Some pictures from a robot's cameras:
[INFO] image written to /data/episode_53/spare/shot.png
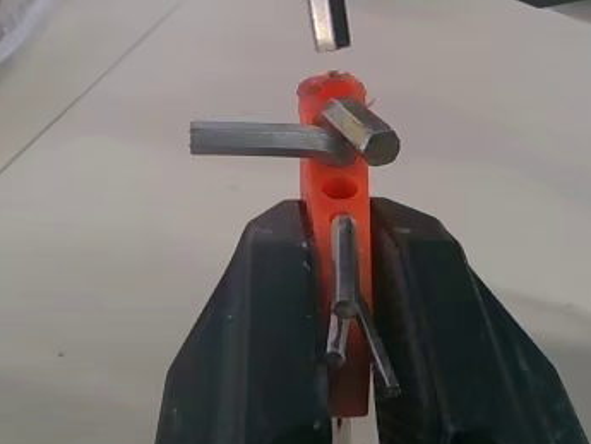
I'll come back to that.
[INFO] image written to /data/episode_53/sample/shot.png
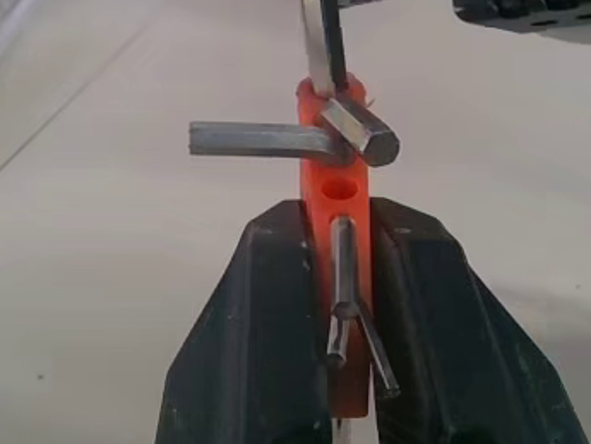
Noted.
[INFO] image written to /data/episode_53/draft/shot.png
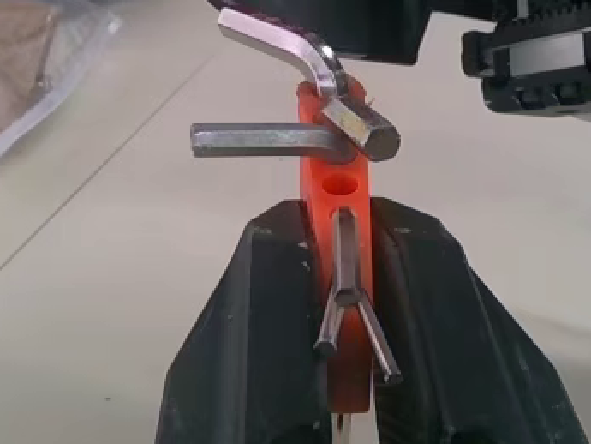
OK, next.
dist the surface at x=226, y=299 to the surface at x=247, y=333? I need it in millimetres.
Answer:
7 millimeters
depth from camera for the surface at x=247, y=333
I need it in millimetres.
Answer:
66 millimeters
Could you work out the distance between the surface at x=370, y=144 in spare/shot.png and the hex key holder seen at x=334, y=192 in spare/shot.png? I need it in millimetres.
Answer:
10 millimeters
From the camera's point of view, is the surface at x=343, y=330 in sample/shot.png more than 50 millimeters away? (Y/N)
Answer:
Y
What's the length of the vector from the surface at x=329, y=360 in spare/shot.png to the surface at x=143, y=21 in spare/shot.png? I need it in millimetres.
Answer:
448 millimeters
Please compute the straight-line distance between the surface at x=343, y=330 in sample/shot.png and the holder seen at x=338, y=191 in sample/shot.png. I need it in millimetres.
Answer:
18 millimeters
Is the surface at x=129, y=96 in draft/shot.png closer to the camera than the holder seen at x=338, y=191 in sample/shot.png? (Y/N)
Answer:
N
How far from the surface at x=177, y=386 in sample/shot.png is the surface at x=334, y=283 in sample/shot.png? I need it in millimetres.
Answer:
21 millimeters
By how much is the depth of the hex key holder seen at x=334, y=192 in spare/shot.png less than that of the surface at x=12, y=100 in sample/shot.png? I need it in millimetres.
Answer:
294 millimeters
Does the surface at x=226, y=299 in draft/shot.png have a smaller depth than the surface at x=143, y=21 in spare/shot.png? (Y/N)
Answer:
Y
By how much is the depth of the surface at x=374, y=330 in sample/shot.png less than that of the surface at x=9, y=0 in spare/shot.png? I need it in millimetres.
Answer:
292 millimeters
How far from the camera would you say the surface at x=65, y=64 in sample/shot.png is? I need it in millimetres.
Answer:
426 millimeters
